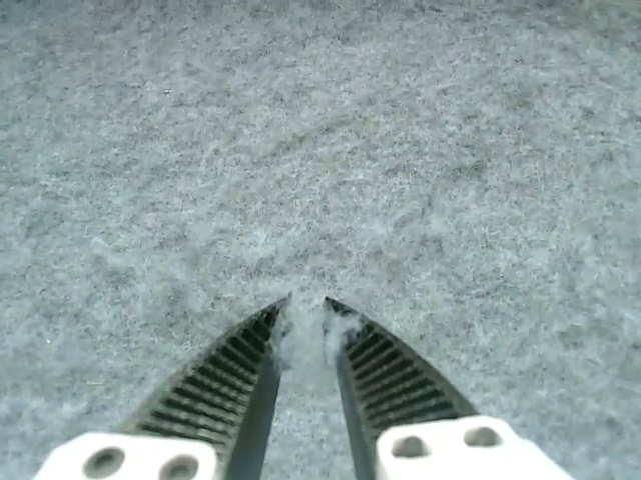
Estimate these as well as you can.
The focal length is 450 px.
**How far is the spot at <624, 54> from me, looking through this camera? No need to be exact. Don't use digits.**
twenty-two centimetres

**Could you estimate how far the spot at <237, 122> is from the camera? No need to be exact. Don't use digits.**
twenty-one centimetres

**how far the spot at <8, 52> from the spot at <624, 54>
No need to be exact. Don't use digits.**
thirty-one centimetres

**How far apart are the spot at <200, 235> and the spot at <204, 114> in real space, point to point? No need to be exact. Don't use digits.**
six centimetres

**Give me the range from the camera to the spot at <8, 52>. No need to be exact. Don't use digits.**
twenty-four centimetres

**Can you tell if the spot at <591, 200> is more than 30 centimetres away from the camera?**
no

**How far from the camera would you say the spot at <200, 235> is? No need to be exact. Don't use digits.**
nineteen centimetres

